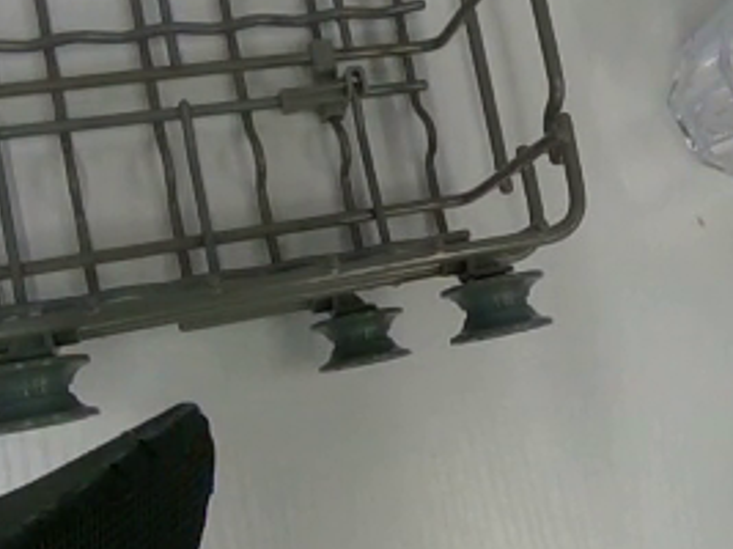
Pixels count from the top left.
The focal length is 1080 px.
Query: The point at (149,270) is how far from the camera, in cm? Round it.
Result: 36cm
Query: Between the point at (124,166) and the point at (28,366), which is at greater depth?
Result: The point at (124,166)
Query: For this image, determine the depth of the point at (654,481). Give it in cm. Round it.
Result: 38cm
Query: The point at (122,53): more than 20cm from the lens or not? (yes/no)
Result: Yes
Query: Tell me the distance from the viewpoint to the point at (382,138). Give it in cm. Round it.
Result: 38cm
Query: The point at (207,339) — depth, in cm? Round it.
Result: 36cm
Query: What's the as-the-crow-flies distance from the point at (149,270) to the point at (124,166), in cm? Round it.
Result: 3cm
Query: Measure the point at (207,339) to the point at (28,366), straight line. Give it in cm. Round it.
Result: 10cm
